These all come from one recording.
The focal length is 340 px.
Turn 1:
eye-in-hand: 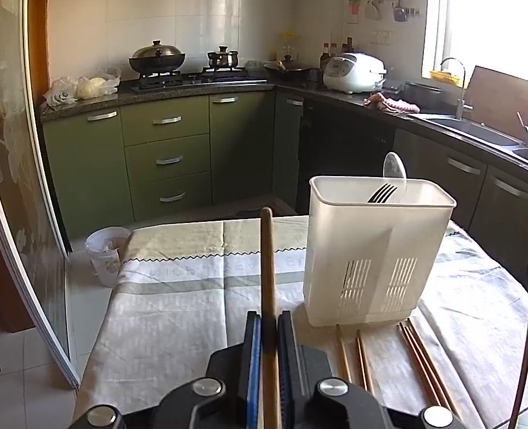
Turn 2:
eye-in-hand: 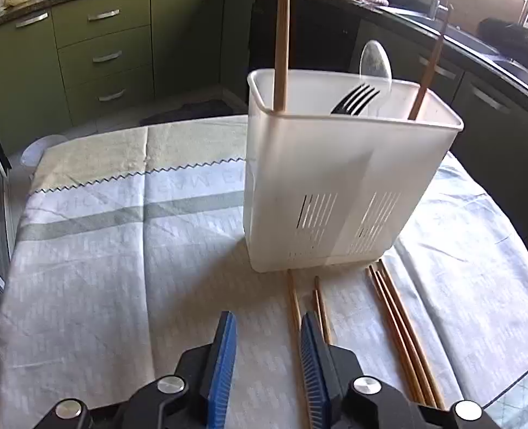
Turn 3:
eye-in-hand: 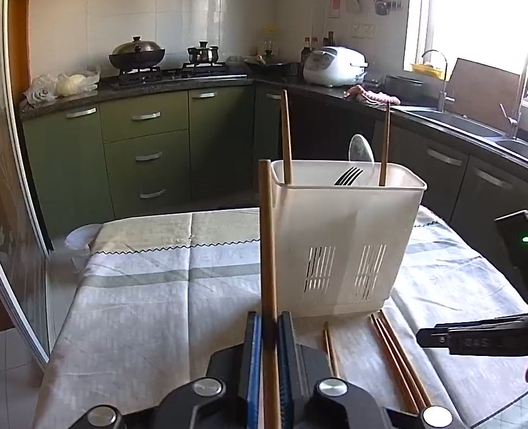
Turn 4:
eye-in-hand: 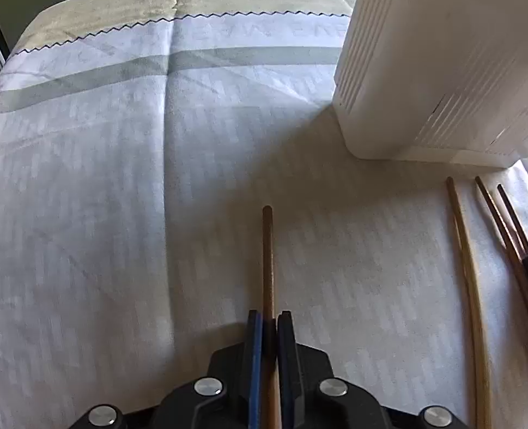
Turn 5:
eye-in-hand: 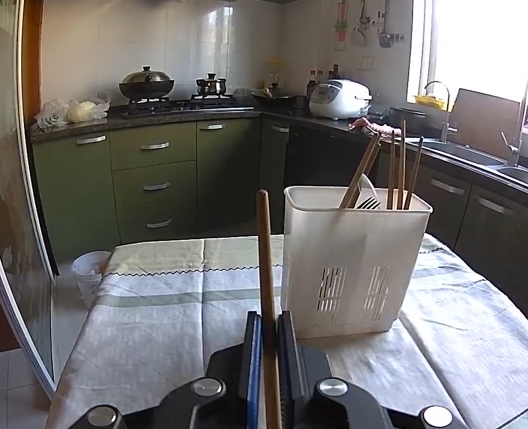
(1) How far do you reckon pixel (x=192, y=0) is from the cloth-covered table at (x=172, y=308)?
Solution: Approx. 2.21 meters
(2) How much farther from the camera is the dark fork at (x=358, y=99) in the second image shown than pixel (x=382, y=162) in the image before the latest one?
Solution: 0.06 meters
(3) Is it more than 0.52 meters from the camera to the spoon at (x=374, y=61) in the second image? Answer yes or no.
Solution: No
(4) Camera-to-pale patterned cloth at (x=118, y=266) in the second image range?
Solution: Approx. 0.28 meters
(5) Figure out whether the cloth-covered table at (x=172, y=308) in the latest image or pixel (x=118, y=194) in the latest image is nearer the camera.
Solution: The cloth-covered table at (x=172, y=308) in the latest image
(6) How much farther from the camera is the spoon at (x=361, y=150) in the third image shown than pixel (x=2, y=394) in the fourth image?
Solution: 0.23 meters
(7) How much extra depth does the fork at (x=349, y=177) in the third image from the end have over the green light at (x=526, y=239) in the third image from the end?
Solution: Approx. 0.14 meters
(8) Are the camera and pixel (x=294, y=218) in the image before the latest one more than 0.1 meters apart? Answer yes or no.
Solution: Yes
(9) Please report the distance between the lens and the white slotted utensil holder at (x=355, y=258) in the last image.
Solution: Approx. 0.31 meters
